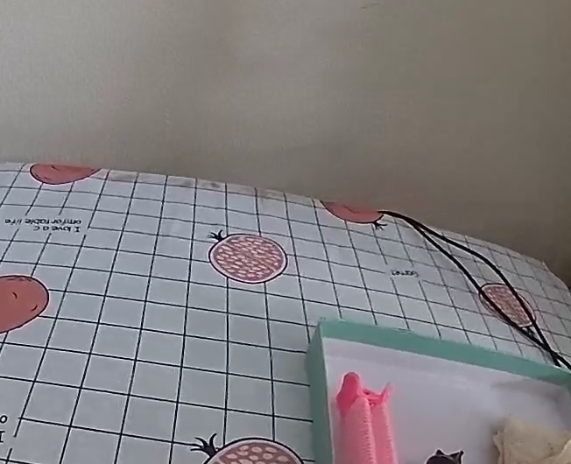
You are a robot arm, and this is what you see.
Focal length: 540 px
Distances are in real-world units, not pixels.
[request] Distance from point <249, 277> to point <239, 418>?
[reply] ~13.8 cm
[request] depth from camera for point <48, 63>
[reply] ~51.0 cm
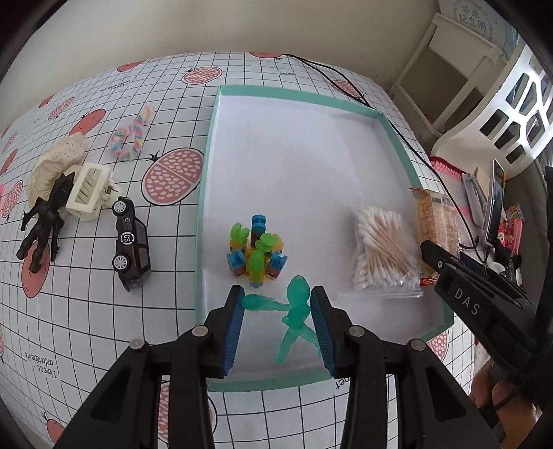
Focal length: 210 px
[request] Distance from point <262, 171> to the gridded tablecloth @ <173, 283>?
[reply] ~12.6 cm
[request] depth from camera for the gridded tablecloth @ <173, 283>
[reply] ~14.6 cm
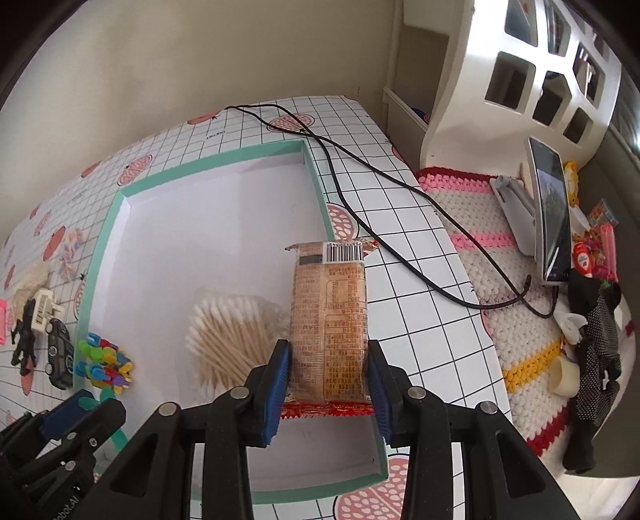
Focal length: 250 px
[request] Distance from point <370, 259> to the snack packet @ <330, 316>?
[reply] ~9.3 cm
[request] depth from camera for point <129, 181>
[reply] ~25.6 cm
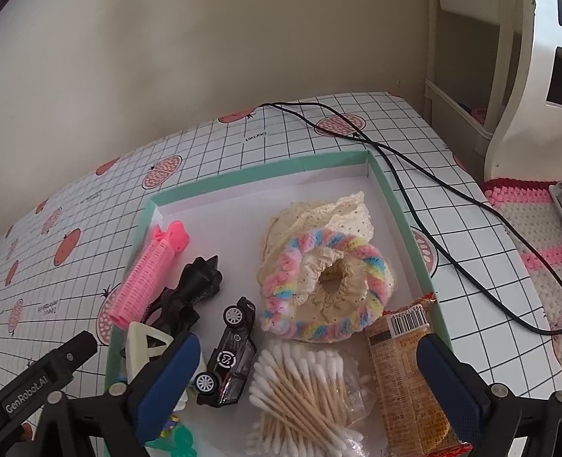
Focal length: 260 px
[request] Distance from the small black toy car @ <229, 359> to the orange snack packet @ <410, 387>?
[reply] ~9.8 cm
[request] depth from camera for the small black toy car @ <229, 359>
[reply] ~13.2 cm
